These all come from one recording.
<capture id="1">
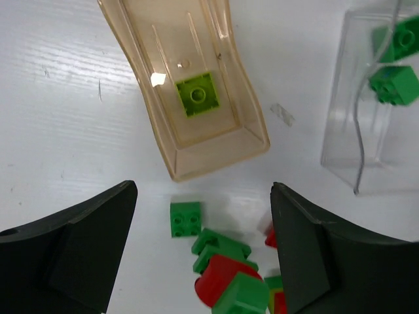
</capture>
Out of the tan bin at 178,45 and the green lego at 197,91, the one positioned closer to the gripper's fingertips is the green lego.
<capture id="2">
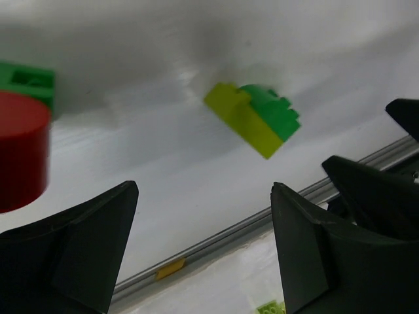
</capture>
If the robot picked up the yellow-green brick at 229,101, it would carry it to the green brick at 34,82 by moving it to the left in the frame.
